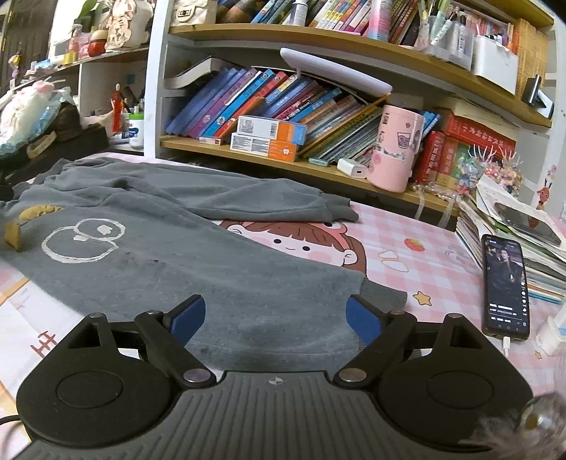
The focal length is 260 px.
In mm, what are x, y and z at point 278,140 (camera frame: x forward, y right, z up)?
(527, 11, 198)

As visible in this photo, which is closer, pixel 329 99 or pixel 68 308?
pixel 68 308

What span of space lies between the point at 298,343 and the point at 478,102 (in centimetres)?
64.3

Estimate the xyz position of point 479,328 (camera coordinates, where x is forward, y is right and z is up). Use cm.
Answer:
(22.6, 24.2, -10.9)

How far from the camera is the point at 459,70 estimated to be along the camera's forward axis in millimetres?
339

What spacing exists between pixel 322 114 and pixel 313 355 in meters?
0.504

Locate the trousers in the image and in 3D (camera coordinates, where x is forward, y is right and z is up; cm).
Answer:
(198,268), at (25.6, -7.5, -3.3)

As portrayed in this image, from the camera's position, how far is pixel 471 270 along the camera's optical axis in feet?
1.104

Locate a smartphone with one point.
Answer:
(506,287)

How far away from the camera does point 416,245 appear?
1.263ft

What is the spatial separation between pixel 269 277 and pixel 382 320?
174 millimetres

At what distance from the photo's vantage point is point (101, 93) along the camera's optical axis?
71.9cm

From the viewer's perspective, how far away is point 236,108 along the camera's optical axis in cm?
57.1

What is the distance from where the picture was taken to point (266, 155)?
546 mm

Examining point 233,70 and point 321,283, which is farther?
point 233,70

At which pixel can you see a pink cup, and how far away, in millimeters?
(396, 149), 437 millimeters

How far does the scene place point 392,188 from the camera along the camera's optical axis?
1.557 ft

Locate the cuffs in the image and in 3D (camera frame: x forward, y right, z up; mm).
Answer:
(385,297), at (244, 112, -62)

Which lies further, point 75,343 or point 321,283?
point 321,283

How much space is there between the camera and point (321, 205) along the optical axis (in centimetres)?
39.9

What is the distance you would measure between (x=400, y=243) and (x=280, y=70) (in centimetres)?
44.6
